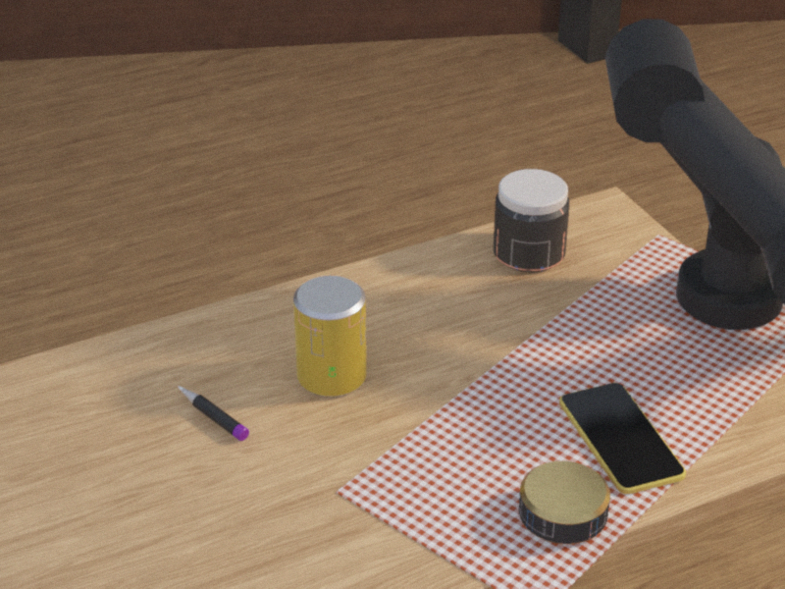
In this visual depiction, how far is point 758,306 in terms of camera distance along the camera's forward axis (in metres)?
1.684

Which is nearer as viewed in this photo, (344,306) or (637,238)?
(344,306)

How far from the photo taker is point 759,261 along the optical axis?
1681mm

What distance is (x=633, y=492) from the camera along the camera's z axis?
4.897ft

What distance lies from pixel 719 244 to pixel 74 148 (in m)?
2.392

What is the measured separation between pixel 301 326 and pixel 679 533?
4.425 feet

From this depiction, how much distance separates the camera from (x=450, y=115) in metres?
3.890

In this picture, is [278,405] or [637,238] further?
[637,238]

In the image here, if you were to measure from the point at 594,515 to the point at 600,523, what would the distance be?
0.66 inches

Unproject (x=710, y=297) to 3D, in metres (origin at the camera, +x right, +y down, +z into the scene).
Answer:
(0.351, 0.004, 1.692)

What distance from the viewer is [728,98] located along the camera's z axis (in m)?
3.959

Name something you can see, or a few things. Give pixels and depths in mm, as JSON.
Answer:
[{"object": "marker", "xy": [217, 414], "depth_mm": 1571}]

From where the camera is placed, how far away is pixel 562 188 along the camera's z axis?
1763mm

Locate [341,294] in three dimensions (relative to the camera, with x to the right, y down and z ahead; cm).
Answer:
(-5.2, -0.1, 157.5)

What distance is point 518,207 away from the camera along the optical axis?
174.3 centimetres

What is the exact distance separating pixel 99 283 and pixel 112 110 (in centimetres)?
74.8

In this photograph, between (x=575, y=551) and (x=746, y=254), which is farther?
(x=746, y=254)

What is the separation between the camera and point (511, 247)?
1775mm
